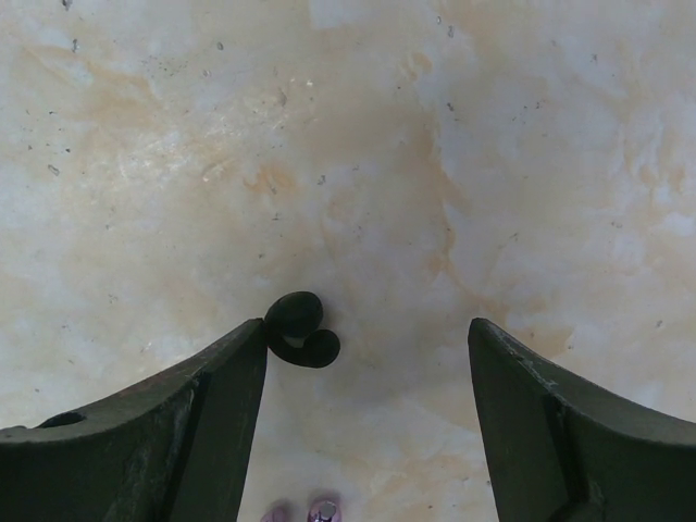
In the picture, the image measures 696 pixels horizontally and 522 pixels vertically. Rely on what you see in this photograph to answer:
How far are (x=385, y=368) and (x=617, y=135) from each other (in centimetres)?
11.4

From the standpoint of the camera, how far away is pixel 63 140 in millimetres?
142

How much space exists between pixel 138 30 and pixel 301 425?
0.443 ft

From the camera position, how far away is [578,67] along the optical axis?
0.148m

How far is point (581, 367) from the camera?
173 mm

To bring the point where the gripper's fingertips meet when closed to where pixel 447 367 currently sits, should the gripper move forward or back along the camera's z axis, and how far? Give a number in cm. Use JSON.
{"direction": "forward", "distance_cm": 2.0}

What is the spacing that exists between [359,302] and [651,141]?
0.116 meters

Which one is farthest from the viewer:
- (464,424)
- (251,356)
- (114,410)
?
(464,424)

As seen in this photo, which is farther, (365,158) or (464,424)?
(464,424)

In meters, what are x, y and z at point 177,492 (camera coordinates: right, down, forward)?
(-0.029, 0.040, 0.082)

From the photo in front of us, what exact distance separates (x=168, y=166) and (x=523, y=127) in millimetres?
113

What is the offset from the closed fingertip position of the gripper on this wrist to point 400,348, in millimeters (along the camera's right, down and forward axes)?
(12, 9, 16)

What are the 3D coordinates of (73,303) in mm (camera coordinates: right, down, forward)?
(-86, 14, 153)

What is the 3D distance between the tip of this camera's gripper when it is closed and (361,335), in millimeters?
15

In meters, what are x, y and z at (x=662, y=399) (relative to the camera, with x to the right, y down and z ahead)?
(0.128, 0.056, 0.180)

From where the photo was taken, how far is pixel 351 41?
0.142 meters

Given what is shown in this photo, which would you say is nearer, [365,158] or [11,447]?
[11,447]

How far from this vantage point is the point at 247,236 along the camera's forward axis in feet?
0.499

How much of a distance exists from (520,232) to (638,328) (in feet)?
0.211

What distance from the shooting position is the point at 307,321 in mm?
154

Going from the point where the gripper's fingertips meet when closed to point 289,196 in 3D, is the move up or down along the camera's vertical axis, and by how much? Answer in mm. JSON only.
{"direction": "up", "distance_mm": 42}

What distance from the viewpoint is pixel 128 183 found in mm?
146

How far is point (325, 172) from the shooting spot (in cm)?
15.0

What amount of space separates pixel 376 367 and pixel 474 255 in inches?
2.05

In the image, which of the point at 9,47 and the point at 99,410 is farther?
the point at 9,47

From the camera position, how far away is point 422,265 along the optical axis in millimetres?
159

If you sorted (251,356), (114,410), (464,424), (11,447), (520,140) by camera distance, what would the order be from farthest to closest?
(464,424) > (520,140) > (251,356) > (114,410) > (11,447)
